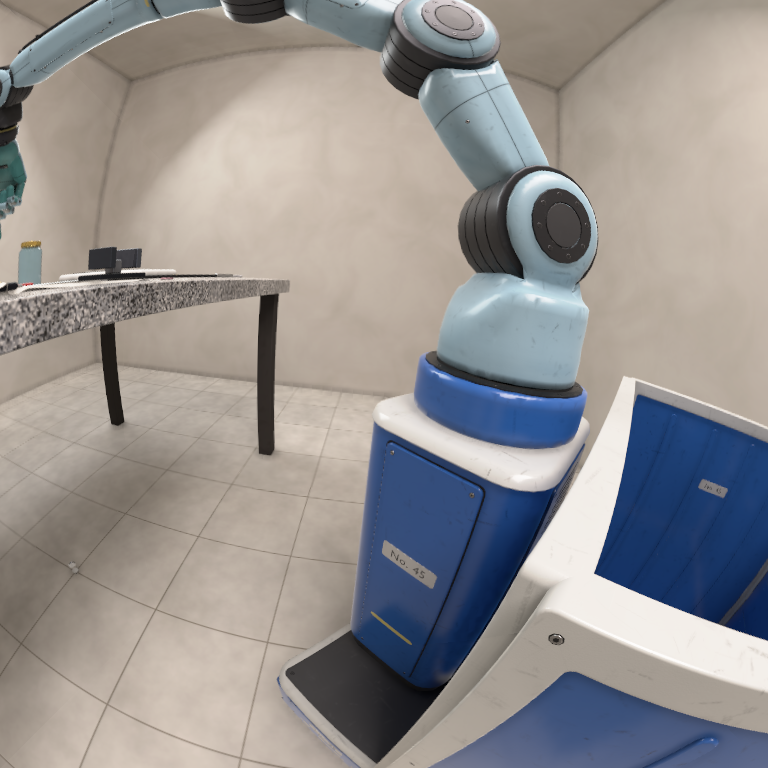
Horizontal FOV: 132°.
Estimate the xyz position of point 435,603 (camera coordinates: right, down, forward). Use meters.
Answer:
(0.057, 0.241, 0.308)

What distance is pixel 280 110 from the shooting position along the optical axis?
1674 millimetres

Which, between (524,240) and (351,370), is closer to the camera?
(524,240)

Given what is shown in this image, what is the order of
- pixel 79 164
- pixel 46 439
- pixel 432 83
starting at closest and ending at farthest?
pixel 432 83 < pixel 46 439 < pixel 79 164

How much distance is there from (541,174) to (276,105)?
241.8 centimetres

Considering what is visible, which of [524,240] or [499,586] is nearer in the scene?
[524,240]

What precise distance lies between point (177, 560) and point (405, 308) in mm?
1863

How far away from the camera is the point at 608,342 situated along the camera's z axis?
55.60 inches

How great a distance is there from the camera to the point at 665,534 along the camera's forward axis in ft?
1.351

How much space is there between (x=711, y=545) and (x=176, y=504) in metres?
1.449

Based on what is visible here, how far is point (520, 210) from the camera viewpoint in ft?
0.818

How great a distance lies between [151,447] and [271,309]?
2.767ft

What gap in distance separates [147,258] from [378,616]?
8.807 ft

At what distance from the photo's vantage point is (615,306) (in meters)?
1.356

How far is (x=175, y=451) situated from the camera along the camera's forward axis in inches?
49.02

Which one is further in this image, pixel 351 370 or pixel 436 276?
pixel 351 370

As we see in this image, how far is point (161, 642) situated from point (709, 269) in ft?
6.549

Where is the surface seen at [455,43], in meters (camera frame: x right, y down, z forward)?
(0.067, -0.321, 0.190)

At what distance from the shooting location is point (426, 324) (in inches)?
84.94

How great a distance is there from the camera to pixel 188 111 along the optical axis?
160.4cm

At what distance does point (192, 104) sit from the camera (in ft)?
5.208

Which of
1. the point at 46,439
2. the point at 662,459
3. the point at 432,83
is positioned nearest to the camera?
the point at 432,83

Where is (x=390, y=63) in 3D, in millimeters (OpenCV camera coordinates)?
(7, -349, 243)
